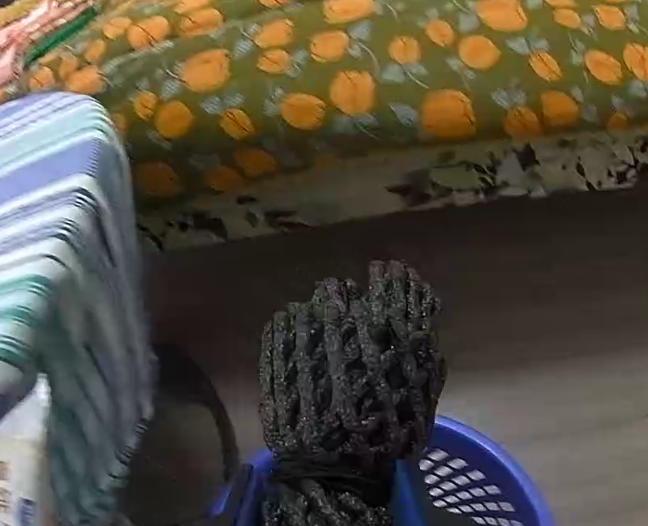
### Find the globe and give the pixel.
Not visible.

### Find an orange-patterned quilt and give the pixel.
[444, 27]

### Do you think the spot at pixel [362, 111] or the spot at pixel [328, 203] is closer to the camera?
spot at pixel [362, 111]

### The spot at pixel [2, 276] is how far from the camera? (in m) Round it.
0.23

